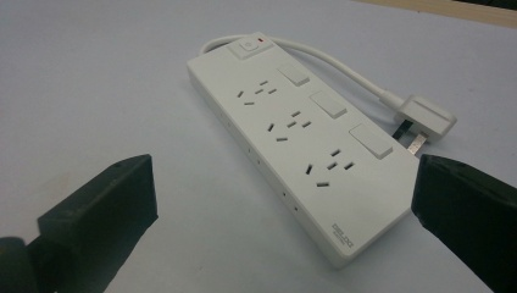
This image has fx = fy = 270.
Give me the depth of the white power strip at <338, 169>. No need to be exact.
about 17 centimetres

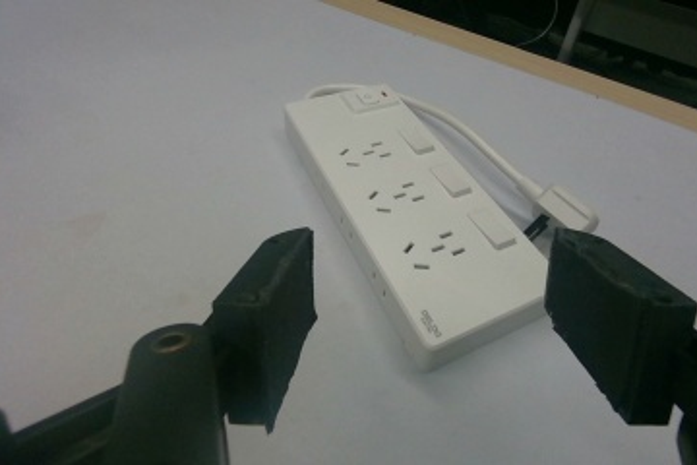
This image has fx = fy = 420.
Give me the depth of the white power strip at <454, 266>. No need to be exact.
about 22 centimetres

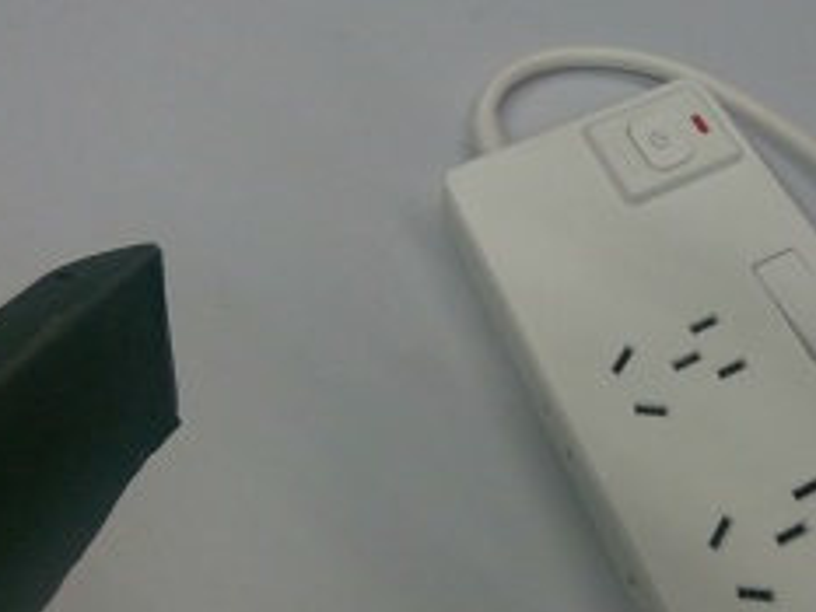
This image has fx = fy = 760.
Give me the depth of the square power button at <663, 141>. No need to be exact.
about 21 centimetres

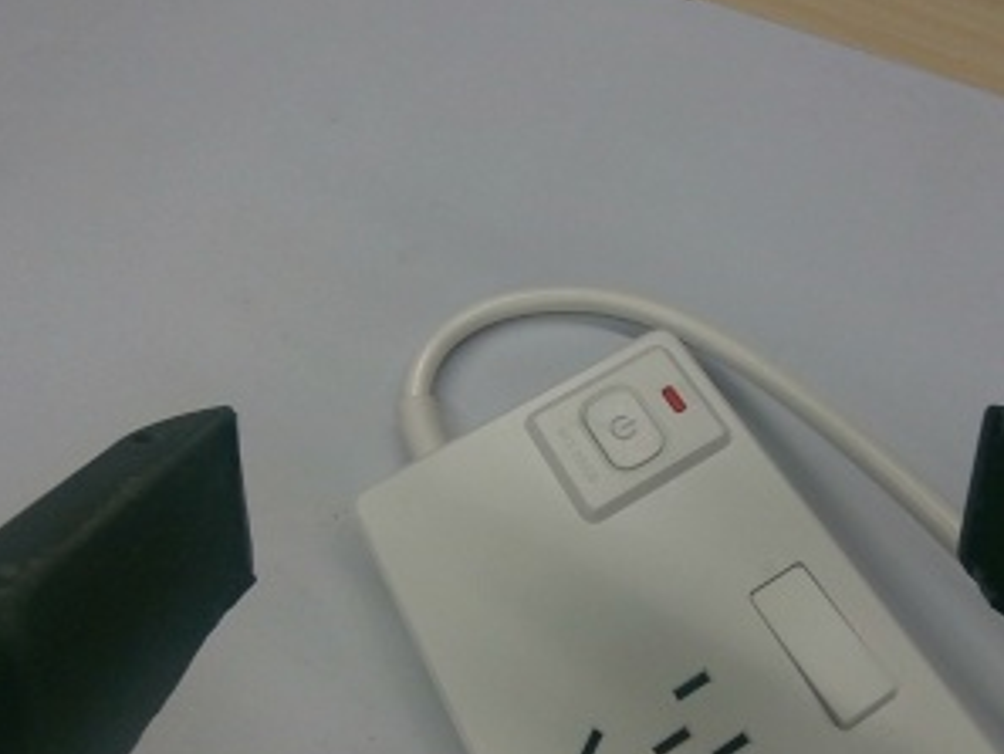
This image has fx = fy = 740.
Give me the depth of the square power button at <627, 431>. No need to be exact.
about 16 centimetres

